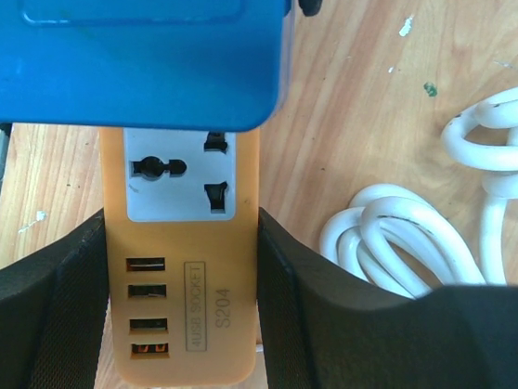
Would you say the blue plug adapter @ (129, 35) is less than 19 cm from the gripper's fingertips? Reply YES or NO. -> YES
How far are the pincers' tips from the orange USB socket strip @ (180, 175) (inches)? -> 1.3
